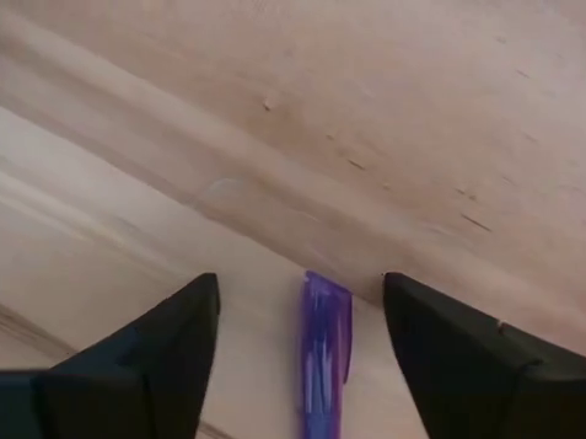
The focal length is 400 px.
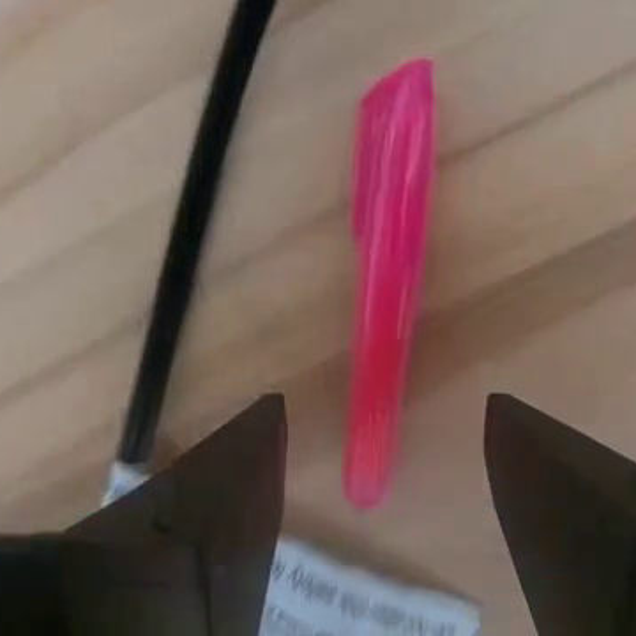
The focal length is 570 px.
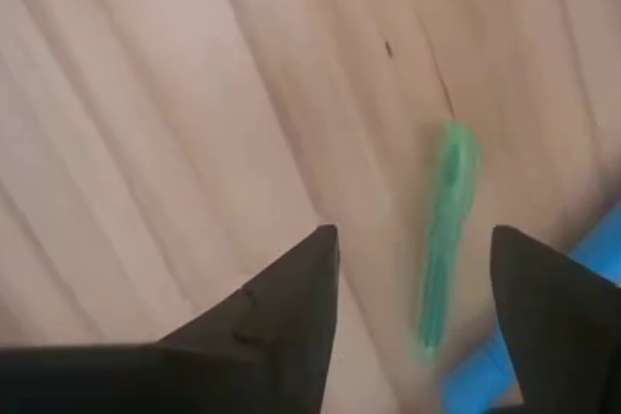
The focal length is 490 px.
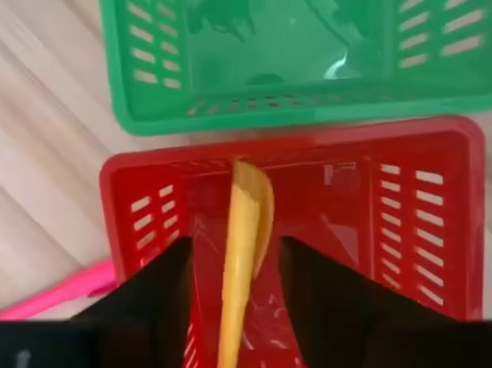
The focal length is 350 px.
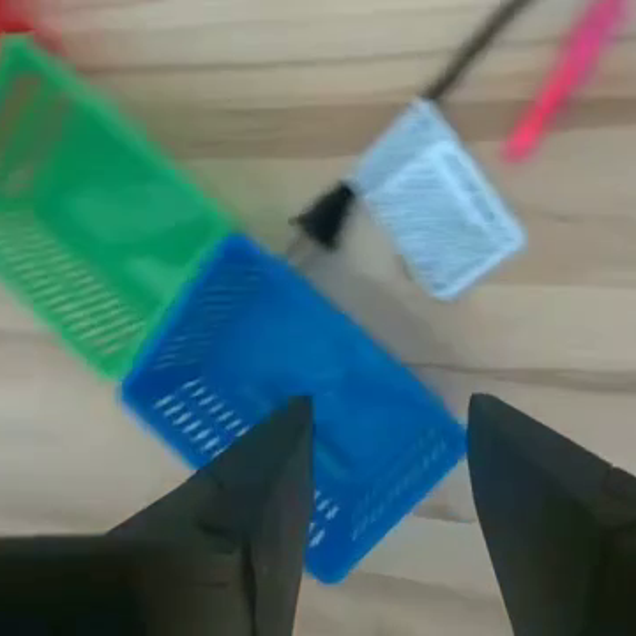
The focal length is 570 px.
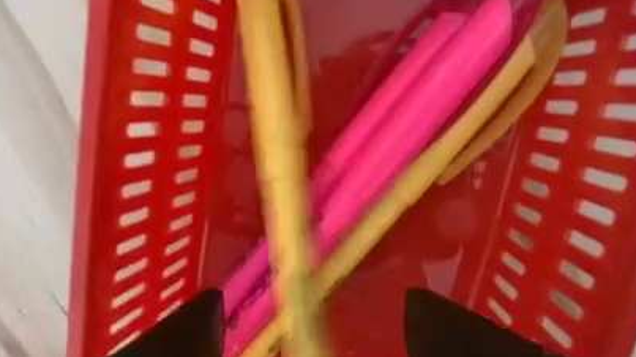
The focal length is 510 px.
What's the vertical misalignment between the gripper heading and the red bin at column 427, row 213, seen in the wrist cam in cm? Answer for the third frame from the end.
Up by 0.9 cm

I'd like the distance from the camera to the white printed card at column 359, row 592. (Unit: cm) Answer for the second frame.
13.4 cm

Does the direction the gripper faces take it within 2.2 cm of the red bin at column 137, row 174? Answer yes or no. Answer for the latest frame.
No

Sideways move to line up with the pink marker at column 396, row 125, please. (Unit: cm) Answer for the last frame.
Right by 2.2 cm

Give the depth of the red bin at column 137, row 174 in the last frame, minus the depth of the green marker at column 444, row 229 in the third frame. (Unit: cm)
-4.9 cm

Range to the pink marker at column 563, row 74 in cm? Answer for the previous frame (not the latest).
27.8 cm

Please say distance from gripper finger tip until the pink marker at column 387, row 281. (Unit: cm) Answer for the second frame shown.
2.8 cm

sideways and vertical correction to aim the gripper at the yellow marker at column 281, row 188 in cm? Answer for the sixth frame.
Left by 0.8 cm, up by 1.8 cm

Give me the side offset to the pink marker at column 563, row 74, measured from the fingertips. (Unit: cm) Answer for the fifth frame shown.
Right by 9.8 cm

